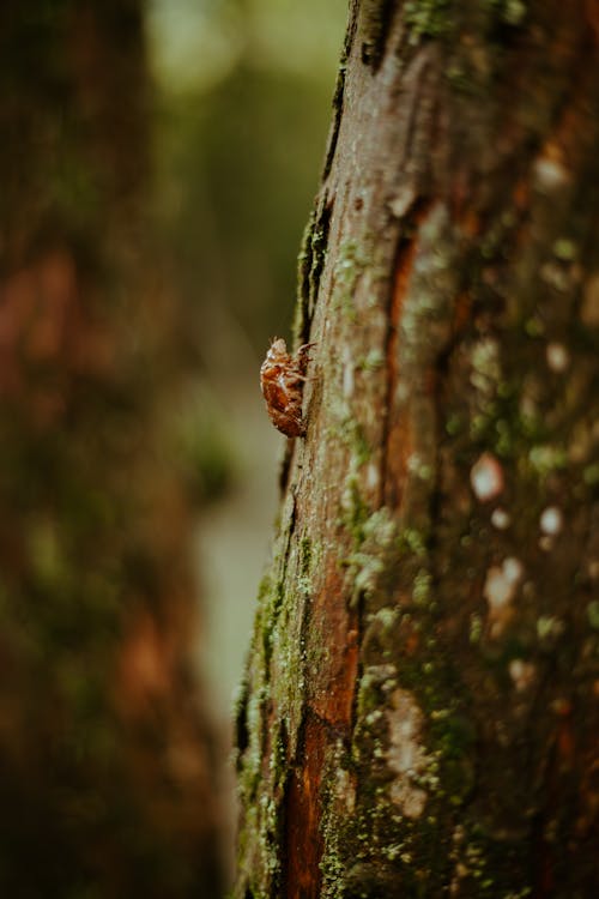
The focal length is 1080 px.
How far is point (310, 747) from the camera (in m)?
0.278
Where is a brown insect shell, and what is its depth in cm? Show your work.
Pixel: (284, 386)
Edge pixels: (280, 337), (288, 436)
Size in the image = √((288 − 280)² + (436 − 337)²) = 99 px
Physical size ≈ 2.7 cm
Distance from the camera = focal length × physical size / size in the image = 1080 × 2.7 / 99 = 29.5 cm
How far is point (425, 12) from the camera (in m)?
0.241
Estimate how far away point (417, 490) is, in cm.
25.0
